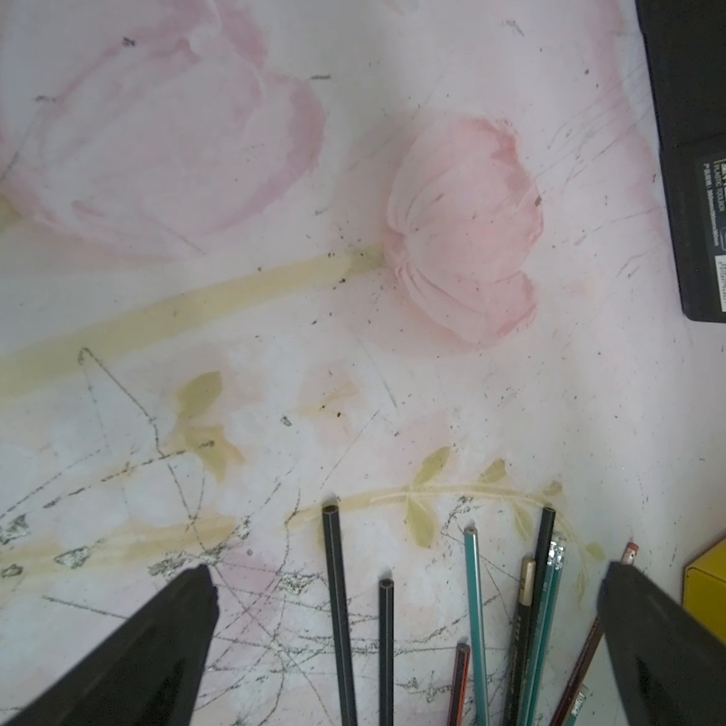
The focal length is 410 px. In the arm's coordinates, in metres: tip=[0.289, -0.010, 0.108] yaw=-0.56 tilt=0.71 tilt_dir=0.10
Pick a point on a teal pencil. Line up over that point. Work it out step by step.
Teal pencil: pixel (472, 532)
Where the gripper would land: (284, 479)
Gap right in the picture ≈ 0.104 m
Gap up in the picture ≈ -0.048 m
Picture right, in the arm's axes = (cos(yaw), sin(yaw)) = (cos(-0.56), sin(-0.56)) = (0.847, -0.531)
Picture up, in the arm's axes = (-sin(yaw), cos(yaw)) = (0.531, 0.847)
Move = gap right · picture right + gap up · picture up = 0.104 · (0.847, -0.531) + (-0.048) · (0.531, 0.847) = (0.063, -0.096) m
New position = tip + move = (0.289, -0.010) + (0.063, -0.096) = (0.352, -0.106) m
Distance to move = √(0.063² + (-0.096)²) = 0.115 m
Lined up already (within 0.02 m)? 0.115 ≥ 0.02, so no
